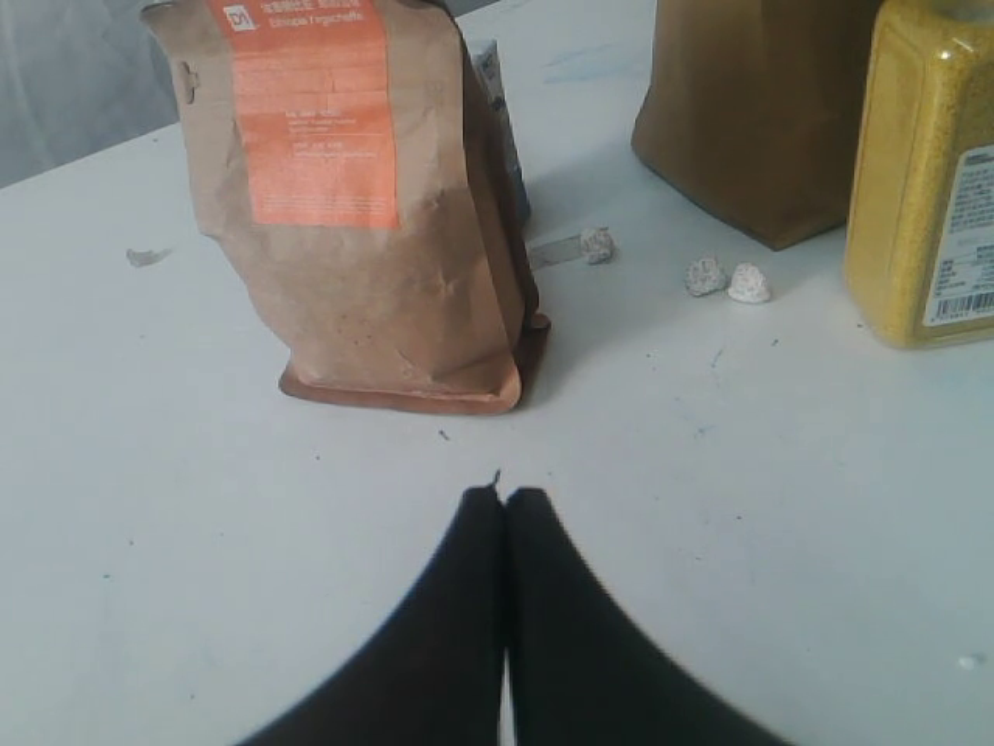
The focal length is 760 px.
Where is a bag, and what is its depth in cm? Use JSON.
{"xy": [353, 193], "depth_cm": 27.2}
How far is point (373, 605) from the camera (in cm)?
26.9
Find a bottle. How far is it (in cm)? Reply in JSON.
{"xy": [920, 252], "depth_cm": 27.6}
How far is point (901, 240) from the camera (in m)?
0.280
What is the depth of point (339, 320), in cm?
30.7
